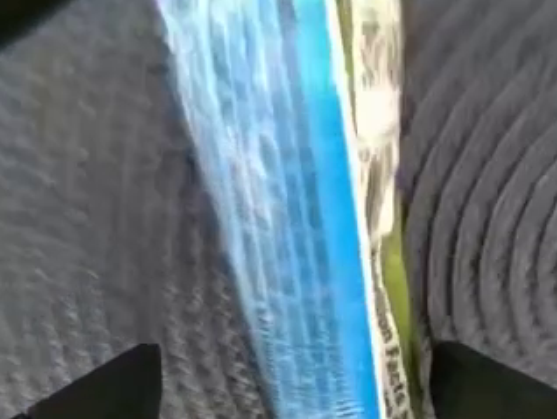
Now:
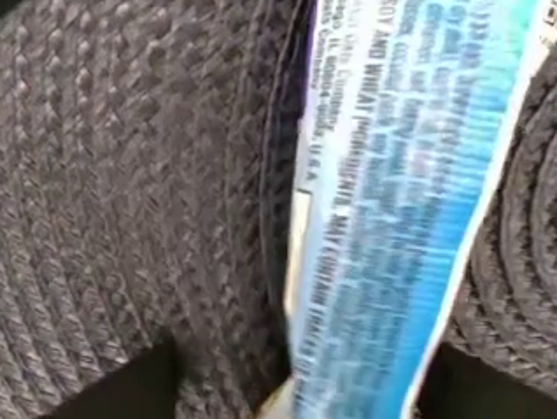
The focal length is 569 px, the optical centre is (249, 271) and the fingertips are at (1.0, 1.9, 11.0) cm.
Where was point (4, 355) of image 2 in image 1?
[33, 358]
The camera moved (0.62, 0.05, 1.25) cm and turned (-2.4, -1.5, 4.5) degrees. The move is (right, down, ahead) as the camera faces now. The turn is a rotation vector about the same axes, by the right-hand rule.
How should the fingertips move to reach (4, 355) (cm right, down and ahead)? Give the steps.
Match in image 1: (33, 358)
Lens distortion: small
Without the rotation = (33, 358) rotated by (2.4, 1.5, -4.5) degrees = (58, 349)
Disparity in x = 58 - 4 = 54 px
Pixels from centre = 58 - 249 = -191 px
Depth = (focal length * move right - pixels from centre * move ahead) / disparity = (569 * 0.62 - (-191) * 1.25) / 54 = (352.78 - (-238.75)) / 54 = 591.53 / 54 = 11.0 cm
Right of the camera = (x - centre x) * depth / focal length = (4 - 249) * 11.0 / 569 = -4.7 cm
Down from the camera = (y - centre y) * depth / focal length = (355 - 271) * 11.0 / 569 = 1.6 cm
Offset = (right, down, depth) - fingertips = (-4.7, 1.6, 11.0) - (1.0, 1.9, 11.0) = (-5.7, -0.3, 0.0) cm
Between the fingers? no
